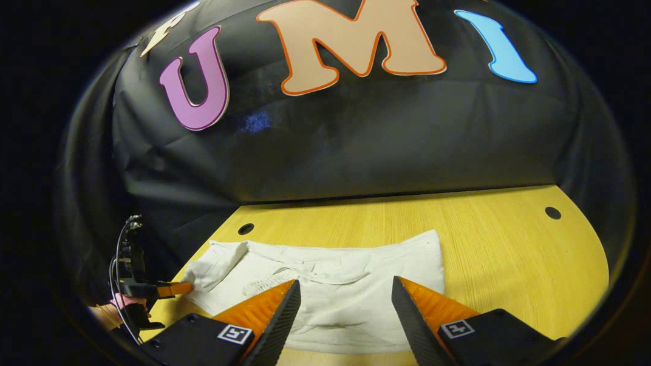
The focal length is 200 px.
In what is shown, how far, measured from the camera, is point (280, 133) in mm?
484

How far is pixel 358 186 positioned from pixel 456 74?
41.5 centimetres

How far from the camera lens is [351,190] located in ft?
1.749

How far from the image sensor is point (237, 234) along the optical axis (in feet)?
1.853

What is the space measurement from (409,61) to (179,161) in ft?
2.698

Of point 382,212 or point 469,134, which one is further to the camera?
point 382,212

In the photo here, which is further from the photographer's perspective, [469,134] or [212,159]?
[212,159]

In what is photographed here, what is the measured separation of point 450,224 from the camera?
369 millimetres

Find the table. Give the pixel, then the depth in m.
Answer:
[500,245], 0.259 m

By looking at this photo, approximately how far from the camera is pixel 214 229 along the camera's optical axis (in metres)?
0.656

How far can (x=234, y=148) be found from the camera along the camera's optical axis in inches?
21.10

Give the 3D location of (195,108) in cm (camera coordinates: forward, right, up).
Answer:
(44.7, -39.2, 26.3)

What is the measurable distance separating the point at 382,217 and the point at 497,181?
14.13 inches

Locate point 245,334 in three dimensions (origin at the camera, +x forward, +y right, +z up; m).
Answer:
(0.060, -0.042, -0.079)

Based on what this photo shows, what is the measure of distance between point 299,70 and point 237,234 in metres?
0.560

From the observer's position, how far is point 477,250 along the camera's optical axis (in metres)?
0.282

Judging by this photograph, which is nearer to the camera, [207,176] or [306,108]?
[306,108]

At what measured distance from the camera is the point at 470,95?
308 millimetres
